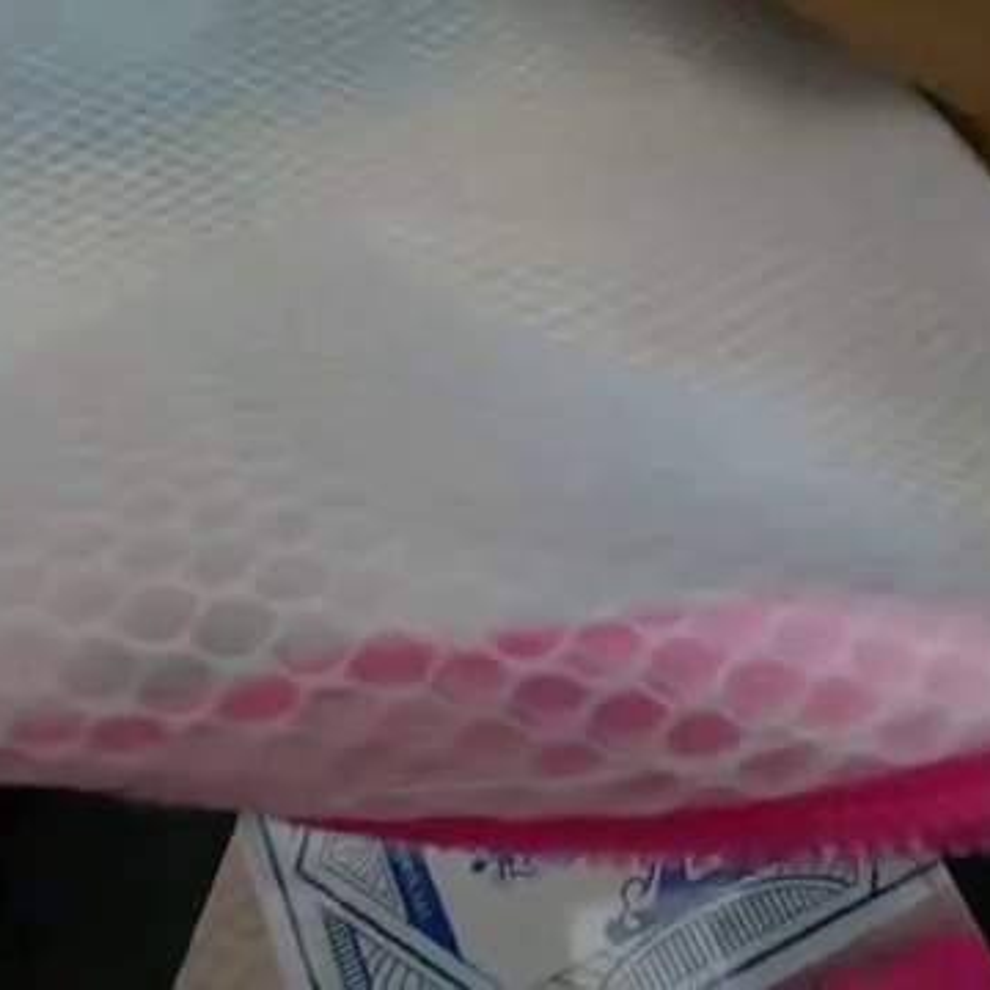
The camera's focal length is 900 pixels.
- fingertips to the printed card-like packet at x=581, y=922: 3.9 cm
